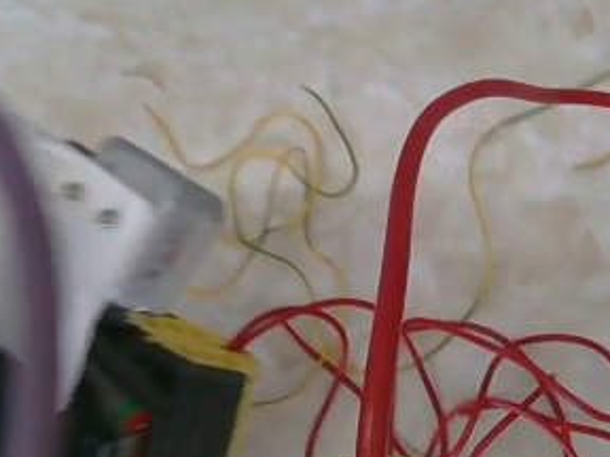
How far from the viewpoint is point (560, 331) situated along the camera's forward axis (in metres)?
0.364

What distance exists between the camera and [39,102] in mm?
458

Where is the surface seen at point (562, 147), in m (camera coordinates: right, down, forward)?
(0.121, -0.038, 0.385)

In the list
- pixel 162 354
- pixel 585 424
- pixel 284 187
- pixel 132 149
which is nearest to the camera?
pixel 132 149

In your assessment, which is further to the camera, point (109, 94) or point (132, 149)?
point (109, 94)

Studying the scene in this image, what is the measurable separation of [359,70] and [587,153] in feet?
0.393

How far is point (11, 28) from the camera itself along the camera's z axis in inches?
18.69

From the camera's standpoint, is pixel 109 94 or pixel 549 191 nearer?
pixel 549 191

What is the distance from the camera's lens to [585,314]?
1.194ft

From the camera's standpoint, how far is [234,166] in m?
0.421

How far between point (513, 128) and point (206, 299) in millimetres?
169

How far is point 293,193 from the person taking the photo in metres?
0.410

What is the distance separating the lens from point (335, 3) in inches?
17.00

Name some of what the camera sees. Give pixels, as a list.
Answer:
- single red strand (399, 227)

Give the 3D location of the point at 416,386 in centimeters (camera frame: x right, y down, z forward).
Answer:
(5.0, 7.0, 37.3)

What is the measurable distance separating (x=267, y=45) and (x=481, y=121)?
0.120 m

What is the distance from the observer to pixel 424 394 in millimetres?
371

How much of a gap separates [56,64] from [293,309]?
7.69 inches
